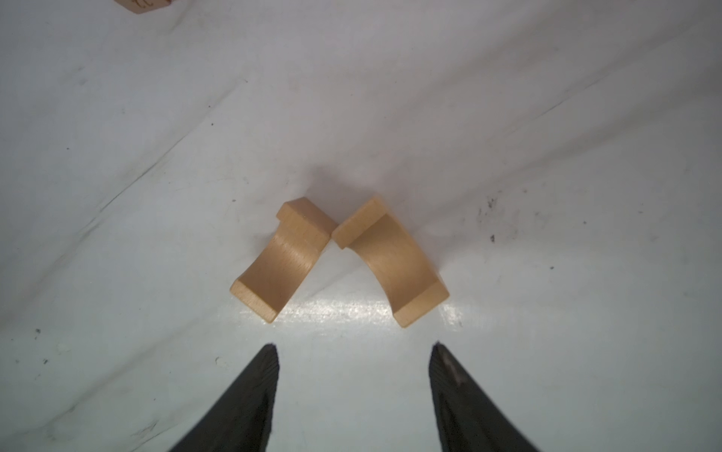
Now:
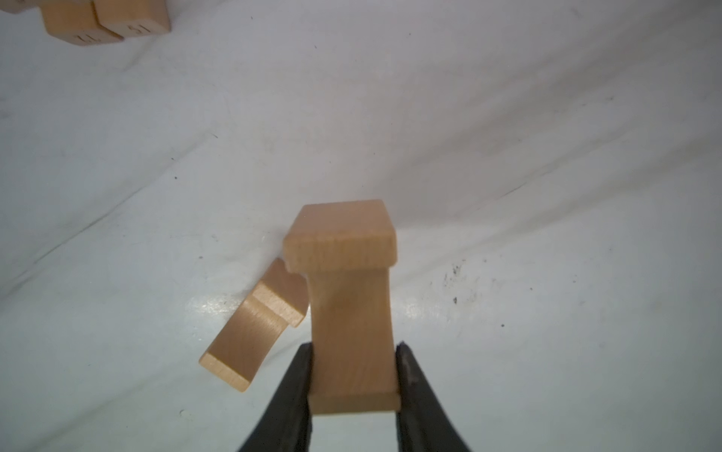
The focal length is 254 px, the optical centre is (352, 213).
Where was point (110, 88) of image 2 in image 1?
[160, 48]
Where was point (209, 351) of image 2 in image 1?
[239, 279]
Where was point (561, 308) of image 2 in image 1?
[624, 246]
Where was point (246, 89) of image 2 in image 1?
[272, 33]
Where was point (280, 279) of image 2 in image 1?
[305, 208]
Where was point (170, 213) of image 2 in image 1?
[208, 158]
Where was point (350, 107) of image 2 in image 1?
[370, 38]
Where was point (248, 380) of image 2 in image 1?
[276, 311]
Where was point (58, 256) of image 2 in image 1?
[117, 205]
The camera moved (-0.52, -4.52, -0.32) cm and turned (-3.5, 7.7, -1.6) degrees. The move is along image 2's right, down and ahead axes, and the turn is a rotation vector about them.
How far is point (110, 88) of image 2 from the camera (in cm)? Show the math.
Match in image 1: (160, 48)
Lens distortion: small, but non-square pixels can throw off triangulation
Depth ≈ 13.6 cm
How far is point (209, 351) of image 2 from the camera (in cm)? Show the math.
Match in image 1: (239, 279)
Lens distortion: small, but non-square pixels can throw off triangulation
Depth ≈ 13.5 cm
